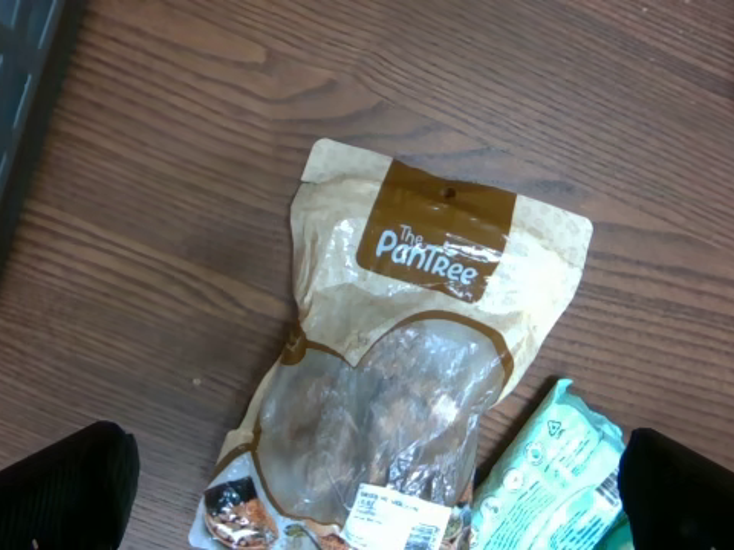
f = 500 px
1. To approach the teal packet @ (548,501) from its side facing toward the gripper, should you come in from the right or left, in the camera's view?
Left.
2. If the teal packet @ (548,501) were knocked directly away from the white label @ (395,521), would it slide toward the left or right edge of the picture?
Right.
